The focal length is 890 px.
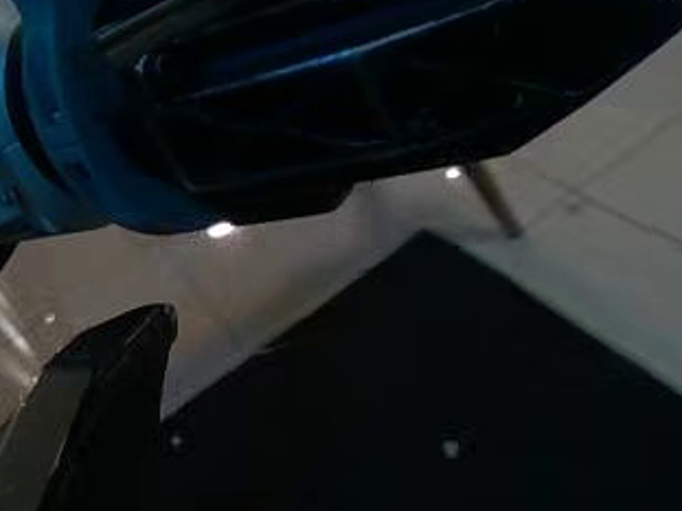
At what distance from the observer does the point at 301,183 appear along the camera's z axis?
138mm

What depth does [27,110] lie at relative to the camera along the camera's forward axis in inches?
6.51

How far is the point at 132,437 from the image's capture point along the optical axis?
91 mm

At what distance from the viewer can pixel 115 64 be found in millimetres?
146

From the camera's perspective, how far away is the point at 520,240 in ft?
3.392

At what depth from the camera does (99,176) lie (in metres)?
0.153

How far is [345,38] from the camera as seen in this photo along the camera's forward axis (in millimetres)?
116

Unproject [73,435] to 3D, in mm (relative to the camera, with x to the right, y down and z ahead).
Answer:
(-24, 16, 81)

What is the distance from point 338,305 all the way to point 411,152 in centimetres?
97.0

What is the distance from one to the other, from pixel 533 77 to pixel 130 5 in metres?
0.073

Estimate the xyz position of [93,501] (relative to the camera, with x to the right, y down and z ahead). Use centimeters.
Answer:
(-2.2, 2.1, 8.0)

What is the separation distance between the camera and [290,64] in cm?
12.2

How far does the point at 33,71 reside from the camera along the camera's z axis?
5.93 inches

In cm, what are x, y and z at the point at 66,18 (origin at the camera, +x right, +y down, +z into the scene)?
(-4.5, -3.9, 14.5)

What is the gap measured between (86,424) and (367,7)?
0.063m
